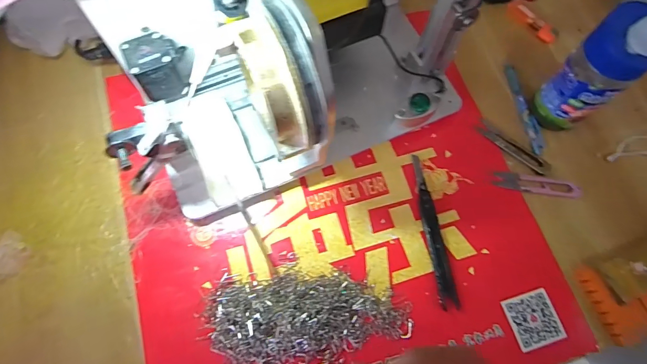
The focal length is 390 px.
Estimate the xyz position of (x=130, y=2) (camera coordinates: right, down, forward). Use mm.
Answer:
(-180, -167, 366)

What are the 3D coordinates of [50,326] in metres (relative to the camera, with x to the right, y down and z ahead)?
(-0.272, 0.144, 0.389)

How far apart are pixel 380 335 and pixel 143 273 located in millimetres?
256

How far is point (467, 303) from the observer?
415mm

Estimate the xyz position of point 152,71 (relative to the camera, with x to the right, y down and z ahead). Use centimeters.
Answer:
(-16.5, -10.6, 37.8)

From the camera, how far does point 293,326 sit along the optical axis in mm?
388

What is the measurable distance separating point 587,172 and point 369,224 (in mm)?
271

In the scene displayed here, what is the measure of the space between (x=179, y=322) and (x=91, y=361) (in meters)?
0.088

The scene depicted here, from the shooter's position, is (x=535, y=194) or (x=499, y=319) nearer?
(x=499, y=319)

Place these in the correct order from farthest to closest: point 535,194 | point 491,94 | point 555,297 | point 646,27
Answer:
point 491,94 > point 535,194 > point 555,297 > point 646,27

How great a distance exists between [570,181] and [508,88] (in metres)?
0.141

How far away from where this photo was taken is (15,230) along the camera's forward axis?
0.418 metres

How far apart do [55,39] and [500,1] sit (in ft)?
1.890

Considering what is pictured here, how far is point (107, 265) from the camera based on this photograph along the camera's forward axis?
41.4 centimetres

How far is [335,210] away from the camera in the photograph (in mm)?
445

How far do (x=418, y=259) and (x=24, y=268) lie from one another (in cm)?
41.3

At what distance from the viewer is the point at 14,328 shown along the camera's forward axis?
1.268 feet

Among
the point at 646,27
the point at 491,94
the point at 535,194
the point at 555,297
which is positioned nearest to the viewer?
the point at 646,27

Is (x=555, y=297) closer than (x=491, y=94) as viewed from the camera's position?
Yes

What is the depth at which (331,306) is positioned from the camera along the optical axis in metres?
0.401

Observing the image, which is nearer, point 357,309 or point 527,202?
point 357,309

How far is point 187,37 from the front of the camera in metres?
0.408

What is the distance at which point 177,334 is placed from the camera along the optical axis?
1.280 feet
